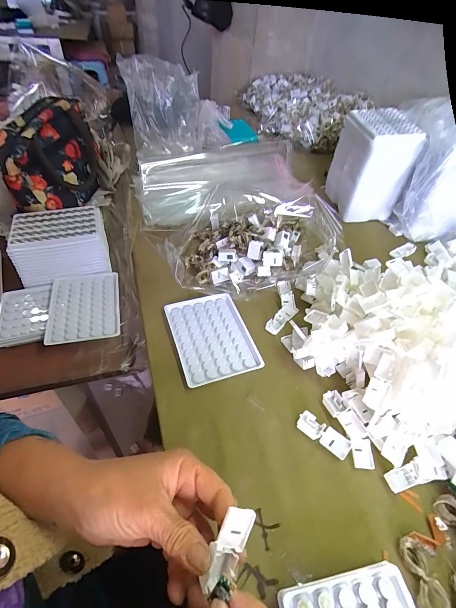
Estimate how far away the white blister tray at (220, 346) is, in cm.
40.9
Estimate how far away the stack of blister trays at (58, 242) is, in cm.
50.2
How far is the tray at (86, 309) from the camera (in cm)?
46.2
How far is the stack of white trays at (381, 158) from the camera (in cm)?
60.2
